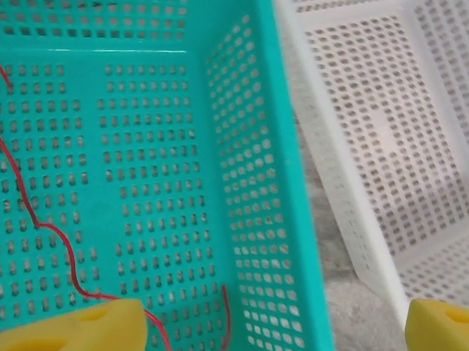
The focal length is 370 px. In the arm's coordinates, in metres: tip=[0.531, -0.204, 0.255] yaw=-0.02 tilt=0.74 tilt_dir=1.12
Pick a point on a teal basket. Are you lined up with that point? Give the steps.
Teal basket: pixel (145, 122)
Spot straight below the gripper: (180, 281)
Gap right in the image ≈ -0.036 m
Gap up in the image ≈ 0.133 m
Image right, in the arm's axes = (cos(yaw), sin(yaw)) = (cos(-0.02), sin(-0.02)) = (1.000, -0.020)
Image up, in the arm's axes = (-sin(yaw), cos(yaw)) = (0.020, 1.000)
Move = gap right * image right + gap up * image up = -0.036 * (1.000, -0.020) + 0.133 * (0.020, 1.000) = (-0.033, 0.134) m
Goal = tip + move = (0.531, -0.204) + (-0.033, 0.134) = (0.498, -0.070) m
Distance to move = sqrt((-0.033)^2 + 0.134^2) = 0.138 m
Lined up (within 0.02 m)? 0.138 >= 0.02, so no
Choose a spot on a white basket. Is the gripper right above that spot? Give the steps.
White basket: pixel (429, 109)
Spot straight below the gripper: (180, 281)
Gap right in the image ≈ 0.276 m
Gap up in the image ≈ 0.190 m
Image right, in the arm's axes = (cos(yaw), sin(yaw)) = (cos(-0.02), sin(-0.02)) = (1.000, -0.020)
Image up, in the arm's axes = (-sin(yaw), cos(yaw)) = (0.020, 1.000)
Move = gap right * image right + gap up * image up = 0.276 * (1.000, -0.020) + 0.190 * (0.020, 1.000) = (0.280, 0.184) m
Goal = tip + move = (0.531, -0.204) + (0.280, 0.184) = (0.811, -0.020) m
Distance to move = sqrt(0.280^2 + 0.184^2) = 0.335 m
Lined up (within 0.02 m)? 0.335 >= 0.02, so no
